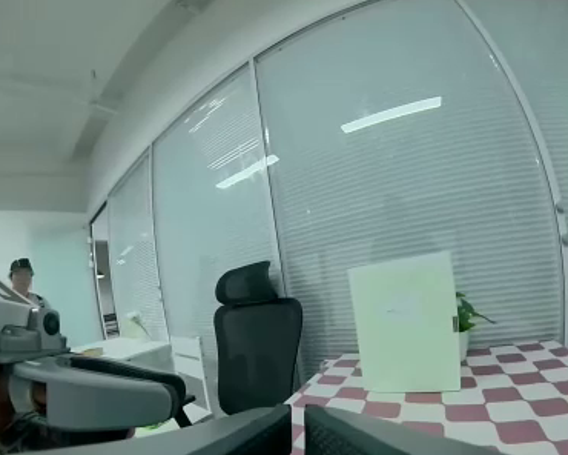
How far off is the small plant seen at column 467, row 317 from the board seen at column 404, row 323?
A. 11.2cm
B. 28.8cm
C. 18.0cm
B
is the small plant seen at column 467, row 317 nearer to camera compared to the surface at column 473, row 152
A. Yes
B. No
A
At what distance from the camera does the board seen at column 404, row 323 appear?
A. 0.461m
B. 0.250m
A
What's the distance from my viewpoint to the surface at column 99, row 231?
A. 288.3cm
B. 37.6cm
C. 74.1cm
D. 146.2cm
A
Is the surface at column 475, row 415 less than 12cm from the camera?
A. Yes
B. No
B
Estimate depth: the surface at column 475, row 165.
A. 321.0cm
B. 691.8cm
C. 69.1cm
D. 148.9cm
C
